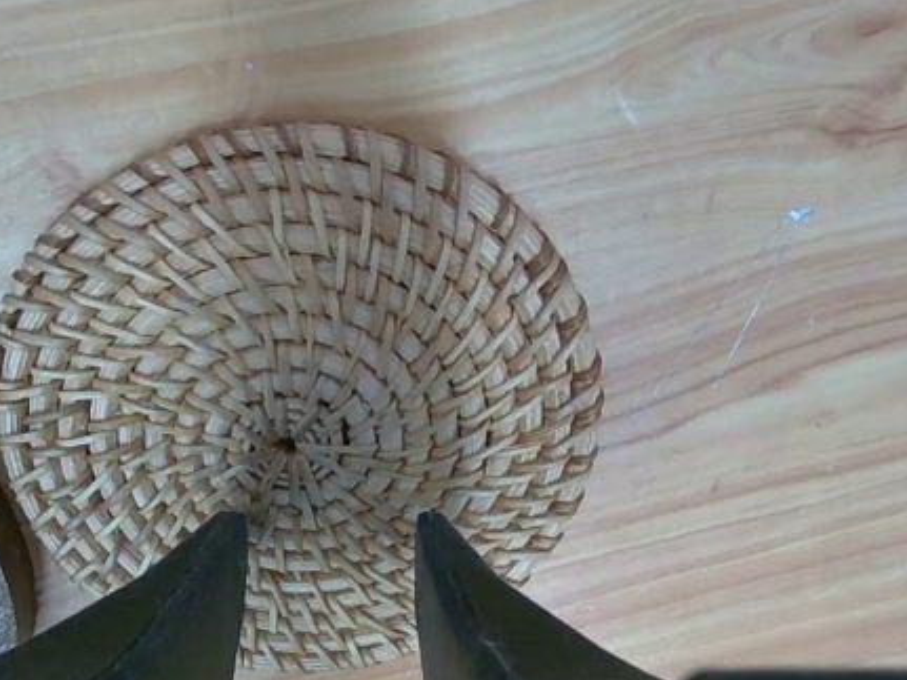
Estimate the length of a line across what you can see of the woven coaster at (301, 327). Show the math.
Real size ≈ 10.3 cm
Opposite edges: (49, 546), (543, 236)
Apparent size = √((543 − 49)² + (546 − 236)²) = 583 px
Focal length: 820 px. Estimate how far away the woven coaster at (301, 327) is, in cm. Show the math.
Distance = focal length × real size / apparent size = 820 × 10.3 / 583 = 14.5 cm
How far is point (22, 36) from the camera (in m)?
0.12
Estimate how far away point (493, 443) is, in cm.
14.5
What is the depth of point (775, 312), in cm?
14.2
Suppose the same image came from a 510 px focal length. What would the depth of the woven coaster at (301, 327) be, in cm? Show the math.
Distance = focal length × real size / apparent size = 510 × 10.3 / 583 = 9.0 cm
